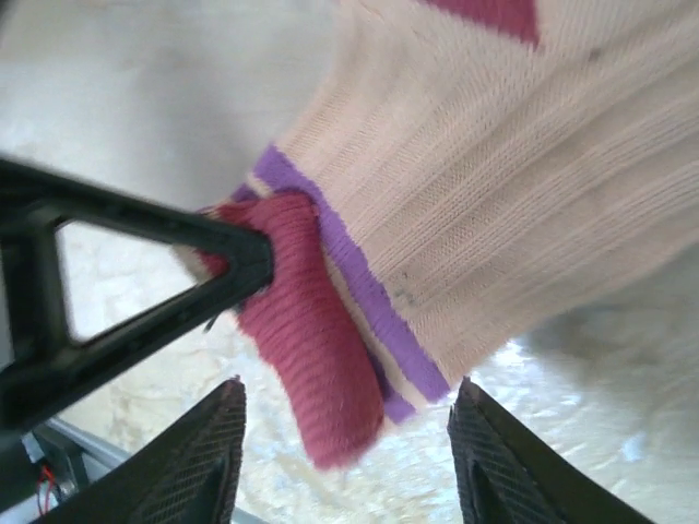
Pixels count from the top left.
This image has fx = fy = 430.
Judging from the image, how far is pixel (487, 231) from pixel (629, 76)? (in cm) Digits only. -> 4.1
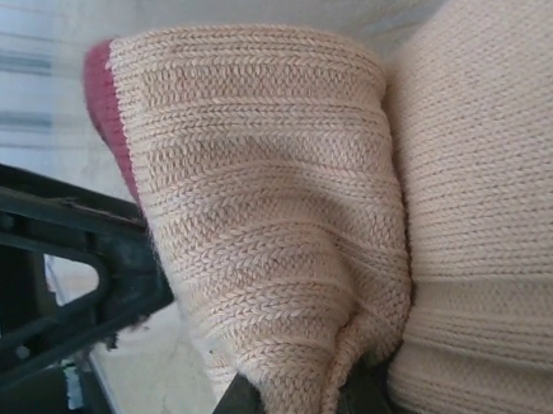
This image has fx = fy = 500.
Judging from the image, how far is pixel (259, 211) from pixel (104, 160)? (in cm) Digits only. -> 29.2
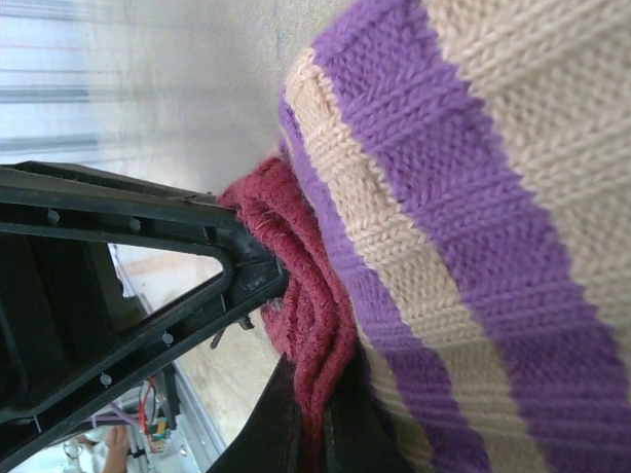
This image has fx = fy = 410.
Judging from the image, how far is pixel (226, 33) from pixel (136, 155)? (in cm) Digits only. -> 21.8
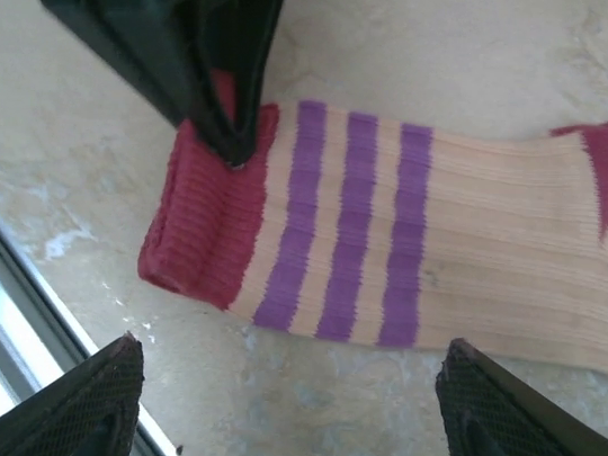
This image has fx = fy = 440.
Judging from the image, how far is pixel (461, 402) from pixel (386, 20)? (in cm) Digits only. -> 17.8
